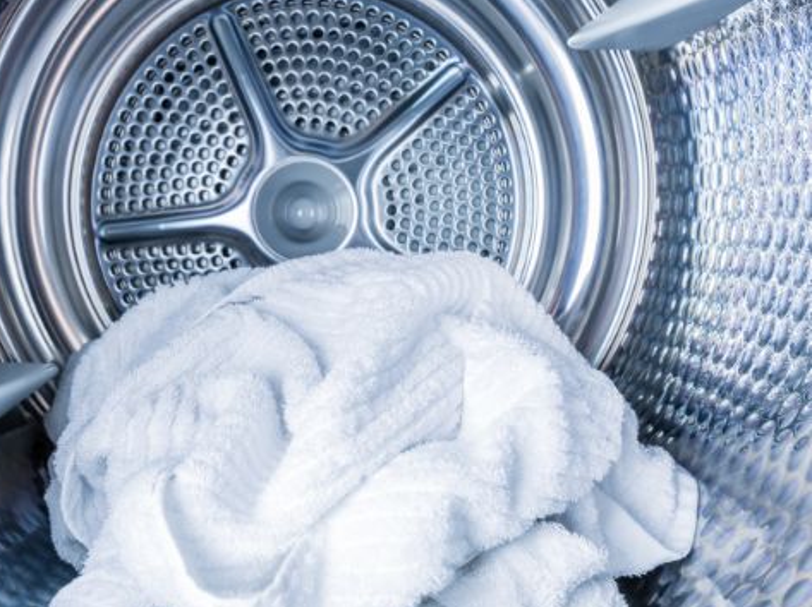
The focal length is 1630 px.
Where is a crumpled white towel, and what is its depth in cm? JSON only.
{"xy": [351, 482], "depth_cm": 98.0}
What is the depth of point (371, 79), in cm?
133.4
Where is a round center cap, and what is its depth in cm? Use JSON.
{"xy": [304, 208], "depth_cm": 134.7}
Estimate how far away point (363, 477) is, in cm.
98.6
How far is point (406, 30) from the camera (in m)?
1.328
